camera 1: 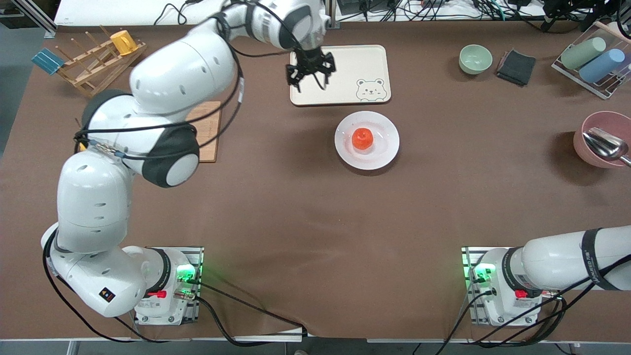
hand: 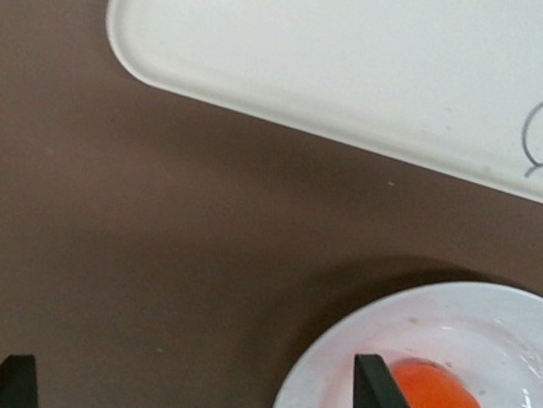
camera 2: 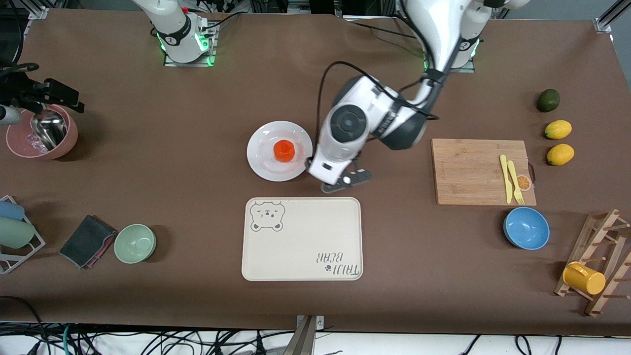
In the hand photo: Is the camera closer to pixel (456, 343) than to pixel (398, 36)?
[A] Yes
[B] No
[B] No
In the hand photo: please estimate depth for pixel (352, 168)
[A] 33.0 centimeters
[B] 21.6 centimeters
[A] 33.0 centimeters
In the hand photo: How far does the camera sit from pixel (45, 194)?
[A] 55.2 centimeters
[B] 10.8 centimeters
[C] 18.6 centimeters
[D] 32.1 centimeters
[D] 32.1 centimeters
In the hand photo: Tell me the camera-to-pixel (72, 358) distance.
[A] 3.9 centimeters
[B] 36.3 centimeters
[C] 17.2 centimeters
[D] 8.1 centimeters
[B] 36.3 centimeters
